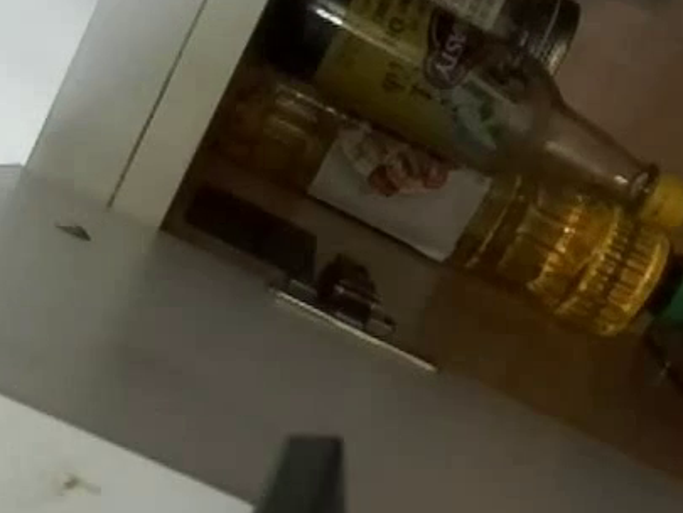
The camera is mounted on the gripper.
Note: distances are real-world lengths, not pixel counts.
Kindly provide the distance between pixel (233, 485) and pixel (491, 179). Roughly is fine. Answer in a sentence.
That's roughly 47 cm.
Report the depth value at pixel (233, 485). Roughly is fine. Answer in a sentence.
It's about 16 cm away.
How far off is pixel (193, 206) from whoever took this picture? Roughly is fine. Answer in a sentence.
It's 52 cm away.
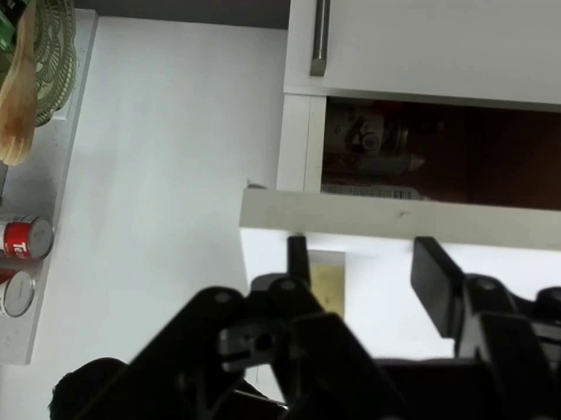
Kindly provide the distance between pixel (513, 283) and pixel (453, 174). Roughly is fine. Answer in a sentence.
That's roughly 61 cm.
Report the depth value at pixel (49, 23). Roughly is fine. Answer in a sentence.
It's about 49 cm away.
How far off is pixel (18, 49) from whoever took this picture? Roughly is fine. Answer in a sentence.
It's 42 cm away.
